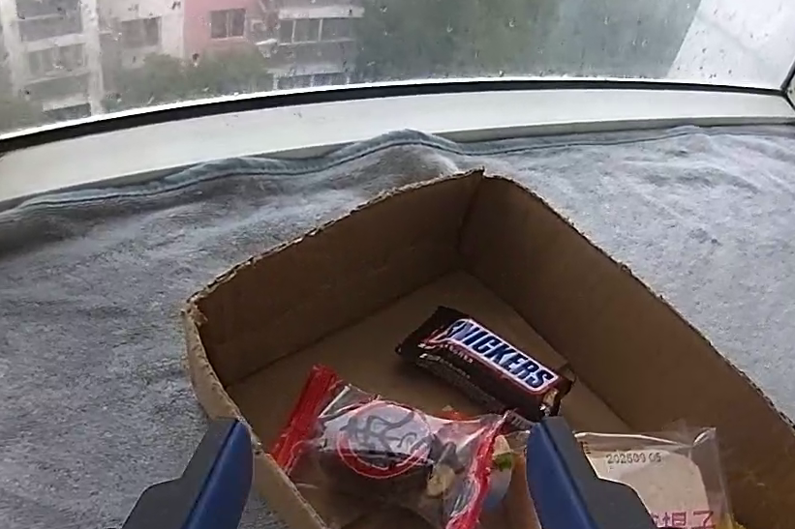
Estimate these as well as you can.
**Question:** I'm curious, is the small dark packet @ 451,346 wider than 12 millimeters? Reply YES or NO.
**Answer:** YES

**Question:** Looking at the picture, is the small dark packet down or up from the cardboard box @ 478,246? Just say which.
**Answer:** down

